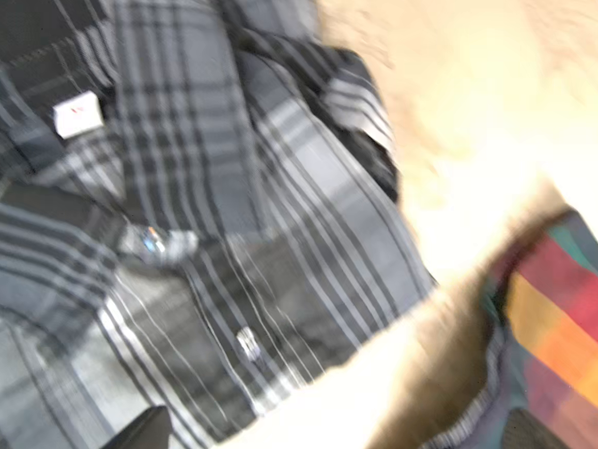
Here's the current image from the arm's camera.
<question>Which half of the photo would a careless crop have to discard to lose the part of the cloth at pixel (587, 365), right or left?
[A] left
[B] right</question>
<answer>[B]</answer>
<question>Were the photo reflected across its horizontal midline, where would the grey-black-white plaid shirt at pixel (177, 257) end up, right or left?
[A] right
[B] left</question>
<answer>[B]</answer>
